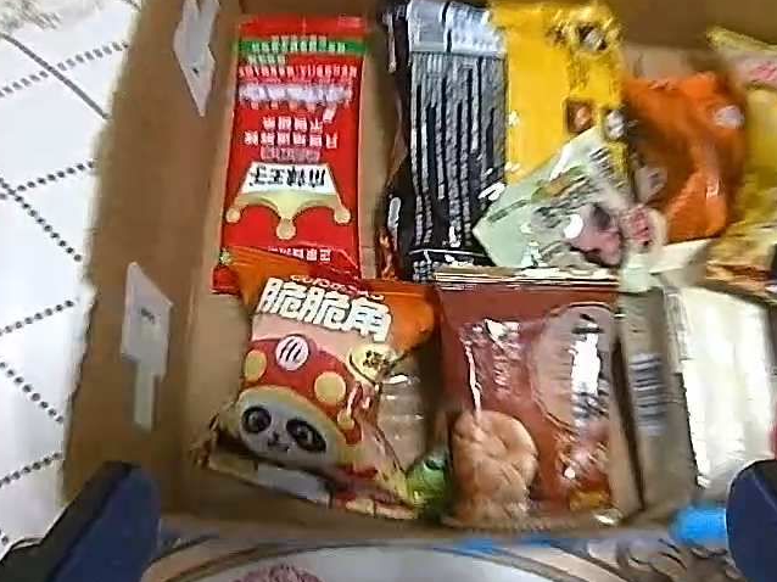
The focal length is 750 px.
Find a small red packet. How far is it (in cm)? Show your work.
Position in the image: (295, 117)
Endpoints: (229, 154), (358, 157)
Span in pixels = √((358 − 229)² + (157 − 154)²) = 129 px
True span ≈ 5.6 cm
Depth = focal length × true span ÷ span in pixels = 750 × 5.6 ÷ 129 = 32.6 cm
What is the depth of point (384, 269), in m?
0.29
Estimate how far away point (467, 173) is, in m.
0.29
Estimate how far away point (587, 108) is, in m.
0.31
